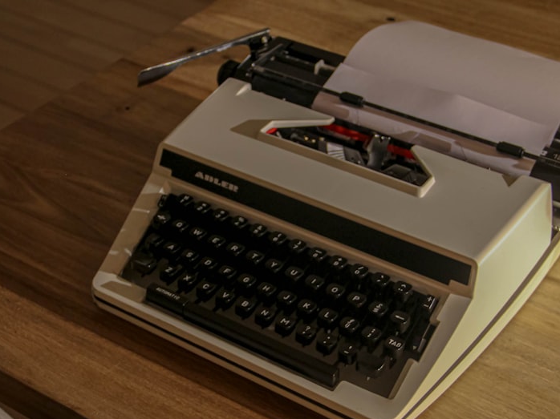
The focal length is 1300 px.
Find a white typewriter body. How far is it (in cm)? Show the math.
Pixel: (381, 207)
Edges: (140, 195), (533, 287)
Size in the image = √((533 - 140)² + (287 - 195)²) = 404 px
Physical size ≈ 32.2 cm
Distance = focal length · physical size / size in the image = 1300 · 32.2 / 404 = 103.6 cm
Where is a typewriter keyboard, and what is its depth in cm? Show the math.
Pixel: (281, 296)
Edges: (141, 240), (423, 351)
Size in the image = √((423 - 141)² + (351 - 240)²) = 303 px
Physical size ≈ 23.8 cm
Distance = focal length · physical size / size in the image = 1300 · 23.8 / 303 = 102.1 cm
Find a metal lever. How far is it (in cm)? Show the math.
Pixel: (179, 62)
Edges: (137, 79), (269, 30)
Size in the image = √((269 - 137)² + (79 - 30)²) = 141 px
Physical size ≈ 12.7 cm
Distance = focal length · physical size / size in the image = 1300 · 12.7 / 141 = 117.1 cm
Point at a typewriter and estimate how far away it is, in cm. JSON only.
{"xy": [341, 238], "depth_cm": 104.4}
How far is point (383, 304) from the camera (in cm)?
100.6
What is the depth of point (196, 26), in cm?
143.0
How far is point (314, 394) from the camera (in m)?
0.966
